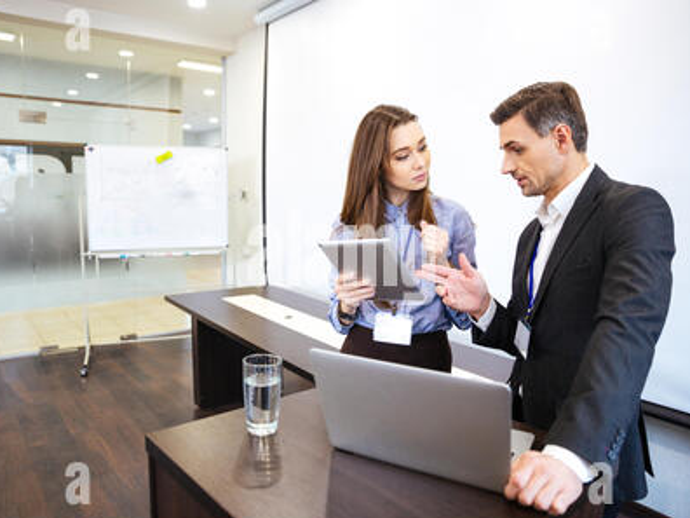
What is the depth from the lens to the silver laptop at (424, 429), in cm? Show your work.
Opposite edges: (319, 402), (513, 437)
Real size across the line of sight ≈ 33.1 cm
Apparent size = √((513 - 319)² + (437 - 402)²) = 197 px
Focal length ≈ 510 px
Depth = focal length · real size / apparent size = 510 · 33.1 / 197 = 85.7 cm
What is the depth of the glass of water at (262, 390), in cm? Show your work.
Opposite edges: (262, 353), (262, 437)
Real size across the line of sight ≈ 18.2 cm
Apparent size = 437 - 353 = 84 px
Depth = focal length · real size / apparent size = 510 · 18.2 / 84 = 110.5 cm
